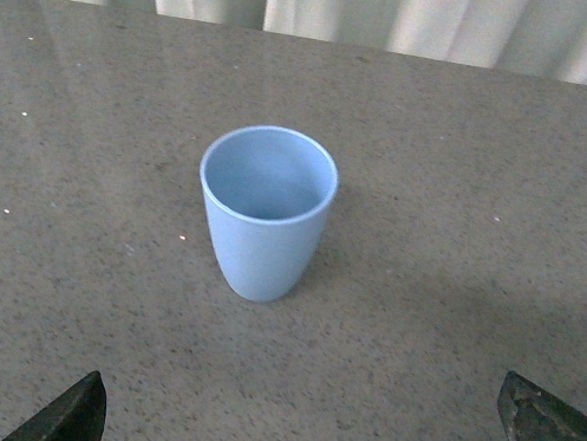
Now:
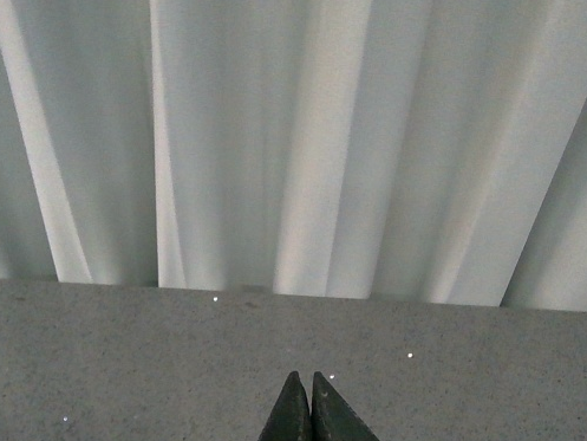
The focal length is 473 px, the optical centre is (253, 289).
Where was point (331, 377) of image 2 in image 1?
[441, 138]
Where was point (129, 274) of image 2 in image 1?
[232, 14]
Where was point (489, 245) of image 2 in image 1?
out of view
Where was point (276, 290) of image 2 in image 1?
[392, 47]
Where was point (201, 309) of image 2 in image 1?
[308, 57]
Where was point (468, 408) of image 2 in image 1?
[582, 185]
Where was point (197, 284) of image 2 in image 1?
[305, 32]
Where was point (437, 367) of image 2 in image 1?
[557, 144]
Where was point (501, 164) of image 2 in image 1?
out of view
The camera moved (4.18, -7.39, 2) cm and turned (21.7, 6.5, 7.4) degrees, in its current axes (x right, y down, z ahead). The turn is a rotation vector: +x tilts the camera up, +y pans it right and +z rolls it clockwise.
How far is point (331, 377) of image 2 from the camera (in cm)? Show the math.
Match in image 1: (441, 138)
Lens distortion: small
Corrected for the turn = (441, 138) rotated by (-21.7, -6.5, -7.4) degrees = (365, 306)
Parallax in y = 306 - 377 = -71 px
Pixels from centre = 306 - 289 = 17 px
Depth = (focal length * move down - pixels from centre * move ahead) / parallax = (473 * (-7.39) - 17 * 2) / (-71) = (-3495.47 - 34) / (-71) = -3529.47 / (-71) = 49.7 cm
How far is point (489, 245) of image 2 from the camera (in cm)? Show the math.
Match in image 1: out of view, so can't triangulate
Depth by eye ~ 53.8 cm
